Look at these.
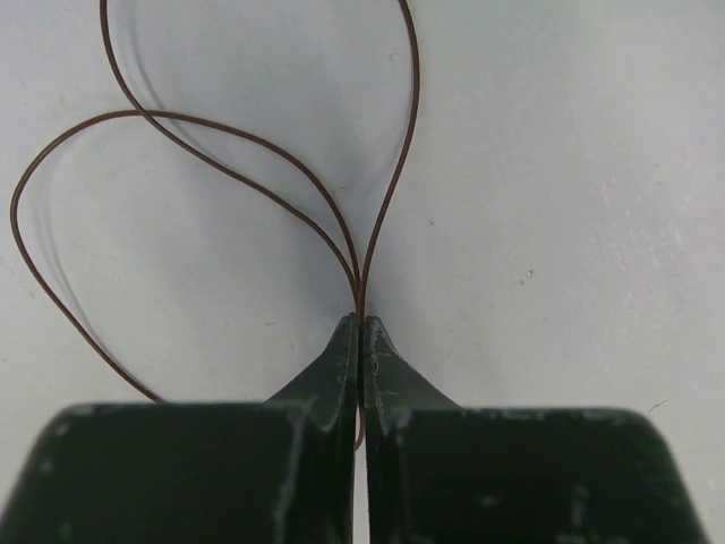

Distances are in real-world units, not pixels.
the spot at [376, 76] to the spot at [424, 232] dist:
0.051 m
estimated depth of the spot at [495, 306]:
0.147 m
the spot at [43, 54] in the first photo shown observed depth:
0.150 m
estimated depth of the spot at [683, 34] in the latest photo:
0.119 m
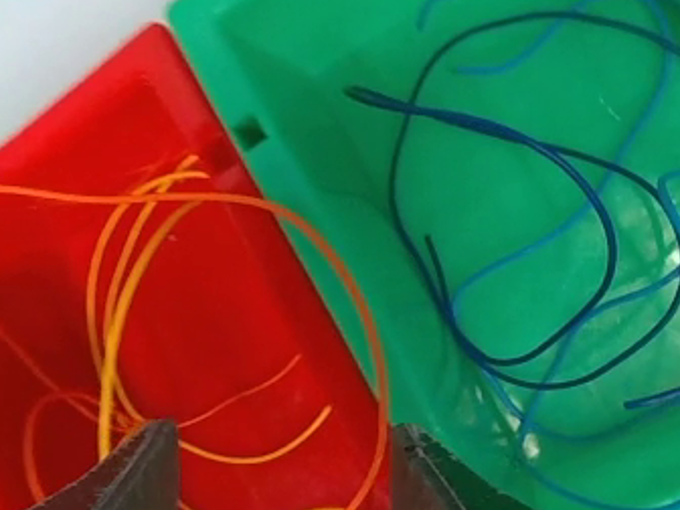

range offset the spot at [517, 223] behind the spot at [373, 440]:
0.063 m
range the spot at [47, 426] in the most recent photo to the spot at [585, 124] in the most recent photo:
0.185 m
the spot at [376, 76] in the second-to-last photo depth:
0.135 m
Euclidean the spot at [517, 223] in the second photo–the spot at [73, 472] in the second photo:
0.157 m
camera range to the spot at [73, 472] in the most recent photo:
0.240 m
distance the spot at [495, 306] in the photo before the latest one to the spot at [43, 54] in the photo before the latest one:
0.176 m
